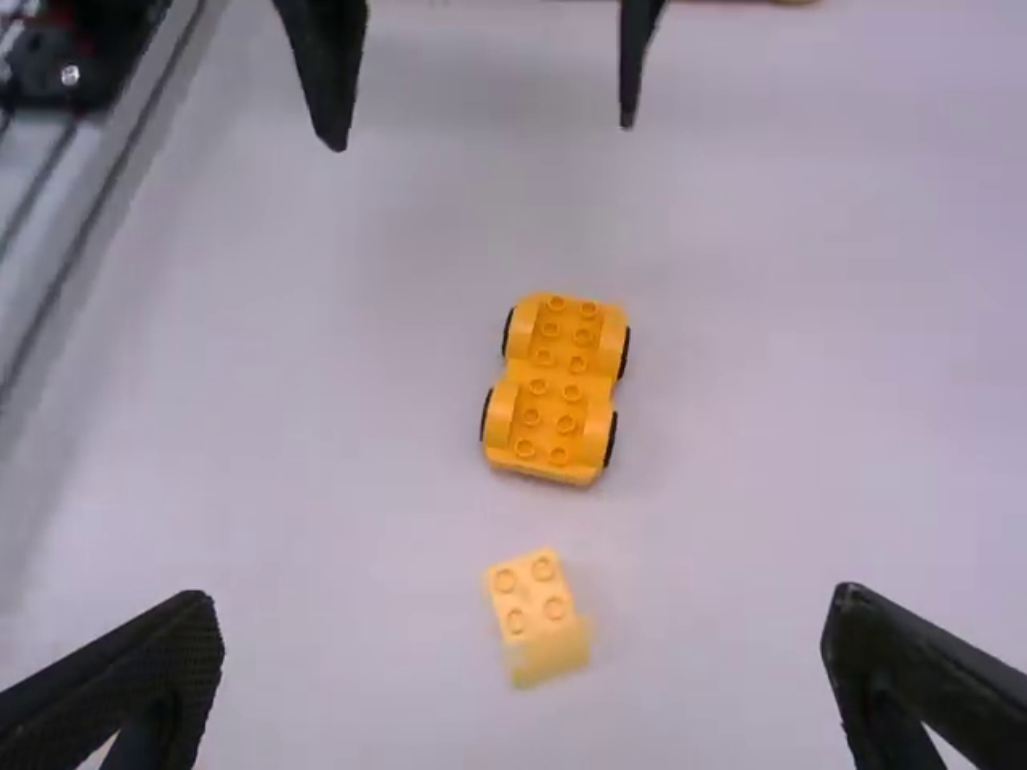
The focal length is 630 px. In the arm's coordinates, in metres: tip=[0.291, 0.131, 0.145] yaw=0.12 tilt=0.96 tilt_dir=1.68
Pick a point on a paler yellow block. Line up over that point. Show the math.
Paler yellow block: pixel (548, 637)
Going straight down, the gripper lands at: (515, 695)
Error right in the picture ~ 0.013 m
Error up in the picture ~ 0.021 m
Picture right, in the arm's axes = (cos(yaw), sin(yaw)) = (cos(0.12), sin(0.12)) = (0.993, 0.120)
Picture up, in the arm's axes = (-sin(yaw), cos(yaw)) = (-0.120, 0.993)
Move = error right * picture right + error up * picture up = 0.013 * (0.993, 0.120) + 0.021 * (-0.120, 0.993) = (0.010, 0.022) m
Goal = tip + move = (0.291, 0.131) + (0.010, 0.022) = (0.301, 0.153) m
Length of the move = sqrt(0.010**2 + 0.022**2) = 0.024 m
Lined up already (within 0.02 m)? 0.024 >= 0.02, so no
